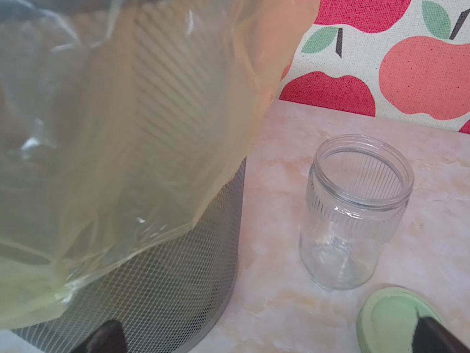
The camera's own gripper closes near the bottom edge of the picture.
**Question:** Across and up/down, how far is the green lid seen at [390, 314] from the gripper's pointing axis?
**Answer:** right by 11.5 cm and down by 15.4 cm

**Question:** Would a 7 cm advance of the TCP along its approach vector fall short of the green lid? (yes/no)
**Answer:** yes

